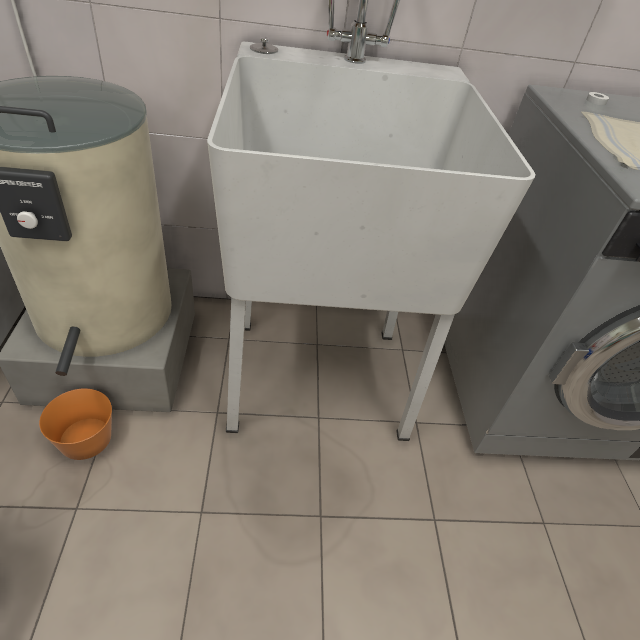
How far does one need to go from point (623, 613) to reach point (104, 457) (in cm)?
134.3

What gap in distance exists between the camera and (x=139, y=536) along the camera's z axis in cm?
116.1

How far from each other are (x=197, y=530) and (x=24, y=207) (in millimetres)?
816

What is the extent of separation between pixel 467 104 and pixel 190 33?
69.3cm

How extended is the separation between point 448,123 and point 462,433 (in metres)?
0.882

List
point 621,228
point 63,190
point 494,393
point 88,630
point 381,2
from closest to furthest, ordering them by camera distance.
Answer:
1. point 621,228
2. point 63,190
3. point 88,630
4. point 381,2
5. point 494,393

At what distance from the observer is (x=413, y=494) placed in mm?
1318

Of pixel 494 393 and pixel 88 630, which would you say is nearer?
pixel 88 630

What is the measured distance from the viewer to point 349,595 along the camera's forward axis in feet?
3.676

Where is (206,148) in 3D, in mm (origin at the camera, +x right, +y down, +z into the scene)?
(-324, -489, 1391)

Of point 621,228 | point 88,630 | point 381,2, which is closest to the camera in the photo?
point 621,228

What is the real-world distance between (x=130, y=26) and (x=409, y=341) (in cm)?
123.8

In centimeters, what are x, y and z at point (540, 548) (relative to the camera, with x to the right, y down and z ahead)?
(56.5, 58.6, 125.0)

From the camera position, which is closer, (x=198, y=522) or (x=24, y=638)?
(x=24, y=638)

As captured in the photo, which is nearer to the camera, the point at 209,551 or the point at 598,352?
the point at 598,352

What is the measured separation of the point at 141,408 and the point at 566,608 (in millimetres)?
1200

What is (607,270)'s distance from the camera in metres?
0.946

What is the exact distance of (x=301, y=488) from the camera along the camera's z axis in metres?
1.294

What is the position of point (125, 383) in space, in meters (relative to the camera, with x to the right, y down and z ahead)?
(-0.525, 0.171, 1.316)

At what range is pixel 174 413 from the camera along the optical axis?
1.415 meters

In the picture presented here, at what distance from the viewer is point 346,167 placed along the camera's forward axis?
0.798 m

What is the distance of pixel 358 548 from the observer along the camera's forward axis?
1199mm

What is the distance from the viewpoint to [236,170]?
80.0 centimetres
